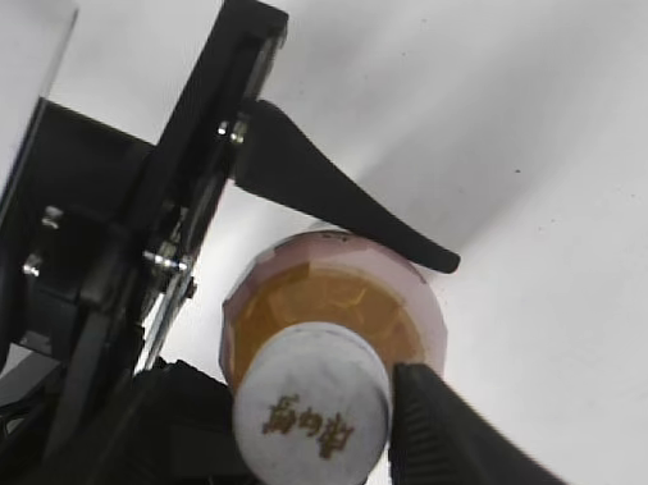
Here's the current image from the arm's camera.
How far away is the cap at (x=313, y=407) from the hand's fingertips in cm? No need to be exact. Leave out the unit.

1

